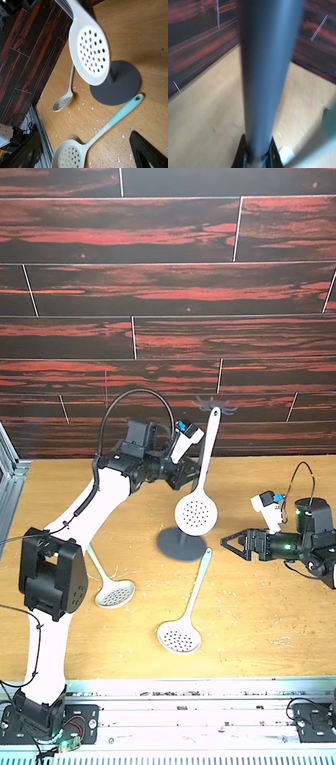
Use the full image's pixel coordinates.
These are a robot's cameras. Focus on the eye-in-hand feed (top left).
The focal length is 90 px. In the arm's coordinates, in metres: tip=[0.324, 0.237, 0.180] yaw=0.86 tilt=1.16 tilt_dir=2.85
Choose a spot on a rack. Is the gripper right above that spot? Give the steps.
Rack: pixel (116, 90)
Going straight down, the gripper lands at: (137, 140)
Offset right in the image ≈ -0.023 m
Offset up in the image ≈ 0.119 m
Image right, in the arm's axes = (cos(yaw), sin(yaw)) = (cos(0.86), sin(0.86)) = (0.652, 0.758)
Image up, in the arm's axes = (-sin(yaw), cos(yaw)) = (-0.758, 0.652)
Move = offset right · image right + offset up · image up = -0.023 · (0.652, 0.758) + 0.119 · (-0.758, 0.652) = (-0.105, 0.060) m
Goal = tip + move = (0.324, 0.237) + (-0.105, 0.060) = (0.219, 0.297) m
Length of the move = √((-0.105)² + 0.060²) = 0.121 m
Lined up (within 0.02 m)? 0.121 ≥ 0.02, so no
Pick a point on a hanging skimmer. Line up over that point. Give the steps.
Hanging skimmer: pixel (90, 53)
Going straight down, the gripper lands at: (137, 140)
Offset right in the image ≈ -0.002 m
Offset up in the image ≈ 0.129 m
Image right, in the arm's axes = (cos(yaw), sin(yaw)) = (cos(0.86), sin(0.86)) = (0.652, 0.758)
Image up, in the arm's axes = (-sin(yaw), cos(yaw)) = (-0.758, 0.652)
Move = offset right · image right + offset up · image up = -0.002 · (0.652, 0.758) + 0.129 · (-0.758, 0.652) = (-0.099, 0.083) m
Goal = tip + move = (0.324, 0.237) + (-0.099, 0.083) = (0.225, 0.320) m
Length of the move = √((-0.099)² + 0.083²) = 0.129 m
Lined up already (within 0.02 m)? 0.129 ≥ 0.02, so no
